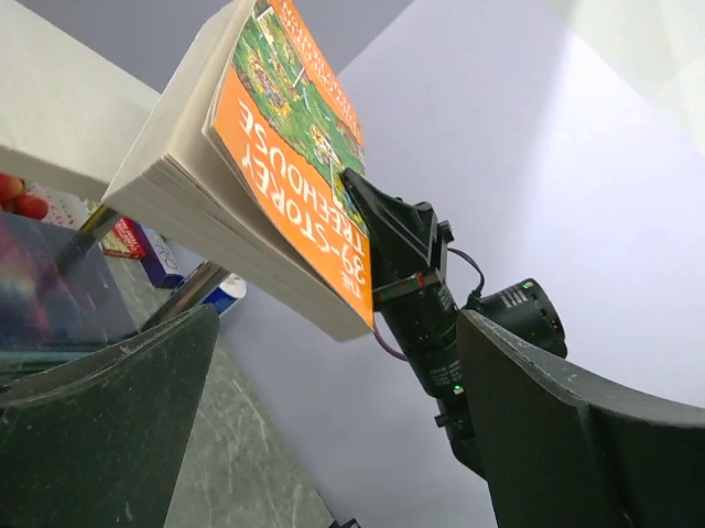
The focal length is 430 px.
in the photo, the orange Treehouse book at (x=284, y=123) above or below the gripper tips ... above
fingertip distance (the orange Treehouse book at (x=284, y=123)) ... 10.5 cm
